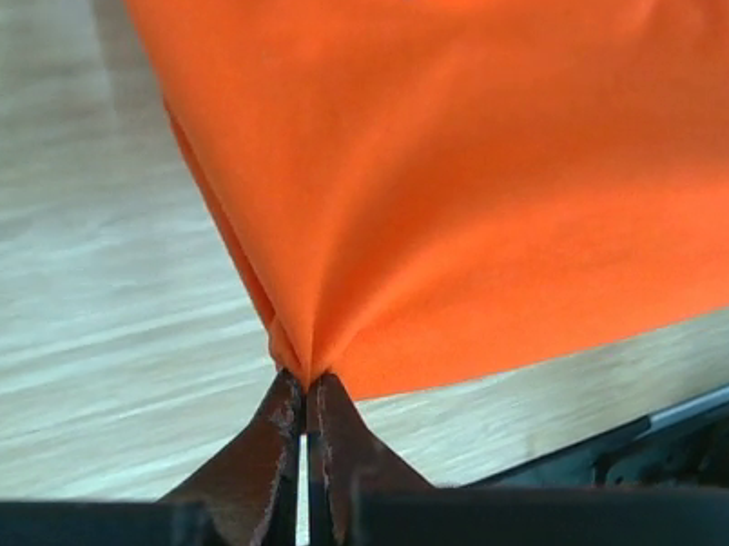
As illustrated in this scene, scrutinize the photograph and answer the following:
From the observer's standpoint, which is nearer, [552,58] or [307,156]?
[307,156]

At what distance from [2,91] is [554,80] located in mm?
186

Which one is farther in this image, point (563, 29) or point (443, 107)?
point (563, 29)

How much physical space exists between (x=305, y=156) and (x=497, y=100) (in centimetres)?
7.7

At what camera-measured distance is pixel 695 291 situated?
23.5 cm

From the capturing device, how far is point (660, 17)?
29.1 cm

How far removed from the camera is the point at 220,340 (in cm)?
27.2

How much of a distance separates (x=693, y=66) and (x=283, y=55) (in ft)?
0.52

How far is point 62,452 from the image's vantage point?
0.26 meters

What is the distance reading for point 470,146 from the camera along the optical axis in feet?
0.79

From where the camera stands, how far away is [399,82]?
245mm

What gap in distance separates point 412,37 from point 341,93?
3.8 cm

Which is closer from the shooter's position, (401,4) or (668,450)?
(401,4)

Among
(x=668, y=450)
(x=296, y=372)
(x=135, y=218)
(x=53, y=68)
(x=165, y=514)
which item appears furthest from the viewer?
(x=668, y=450)

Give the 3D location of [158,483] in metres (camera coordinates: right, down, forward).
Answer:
(-0.083, 0.085, 0.278)

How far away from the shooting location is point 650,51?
0.926 ft

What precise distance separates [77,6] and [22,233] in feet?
0.24

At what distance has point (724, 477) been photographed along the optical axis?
0.42 meters

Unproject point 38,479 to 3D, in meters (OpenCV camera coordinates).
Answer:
(-0.121, 0.077, 0.254)

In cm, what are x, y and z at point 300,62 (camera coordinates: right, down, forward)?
(-2.1, -6.8, 23.3)

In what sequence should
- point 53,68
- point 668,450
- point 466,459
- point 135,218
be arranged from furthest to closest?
point 668,450, point 466,459, point 135,218, point 53,68

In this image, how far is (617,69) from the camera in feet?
0.90

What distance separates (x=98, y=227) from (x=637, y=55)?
0.688 ft
